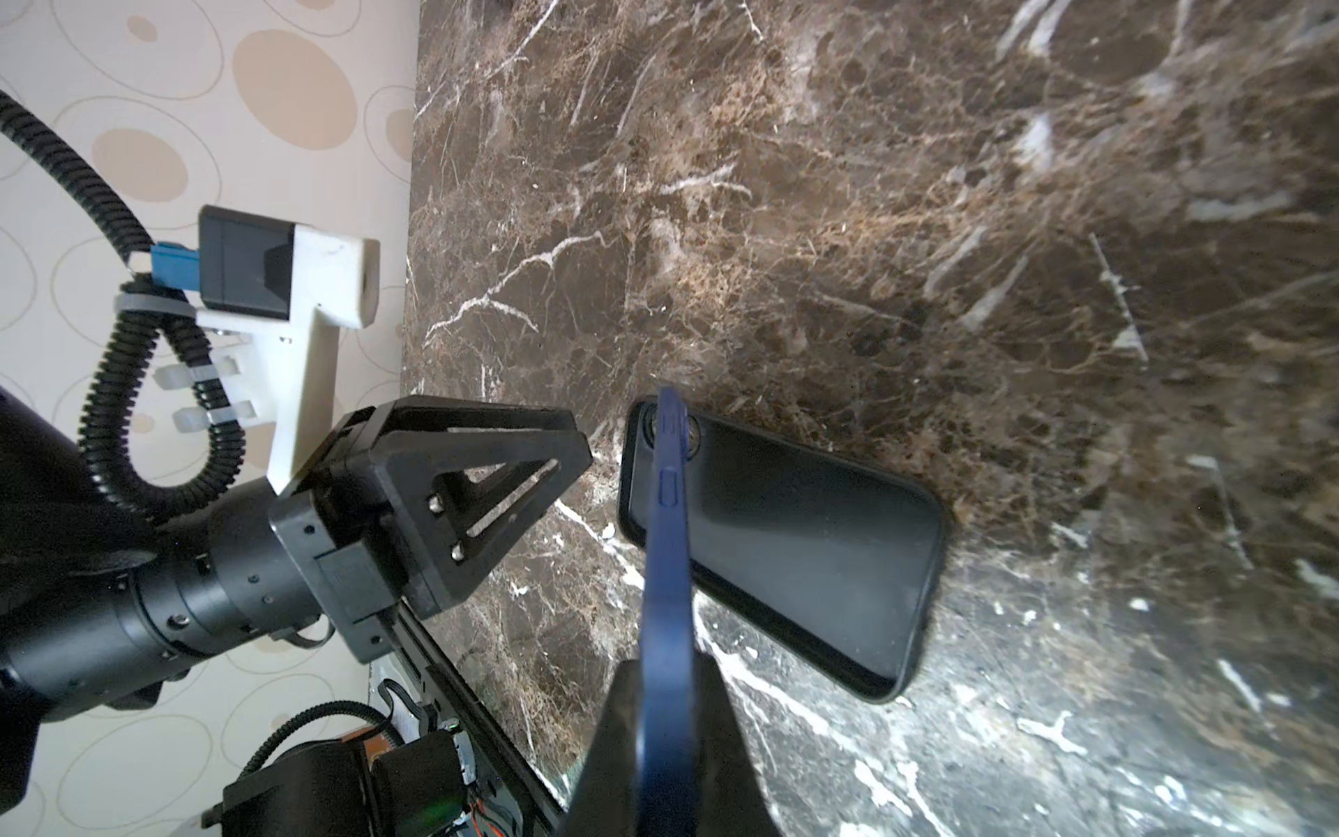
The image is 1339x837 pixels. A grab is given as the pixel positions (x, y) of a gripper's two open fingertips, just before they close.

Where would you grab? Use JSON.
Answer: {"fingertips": [[818, 698], [825, 625]]}

